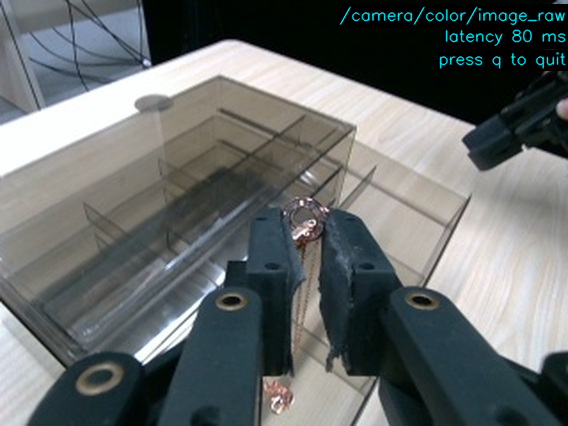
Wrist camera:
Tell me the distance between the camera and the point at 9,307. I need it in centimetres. 15.5
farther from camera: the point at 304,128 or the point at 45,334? point at 304,128
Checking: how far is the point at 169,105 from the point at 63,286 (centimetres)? 15.7
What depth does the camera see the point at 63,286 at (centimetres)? 27.2
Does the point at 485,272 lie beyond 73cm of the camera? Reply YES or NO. NO
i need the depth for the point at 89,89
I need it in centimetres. 167.4
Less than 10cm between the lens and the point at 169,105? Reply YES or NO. NO
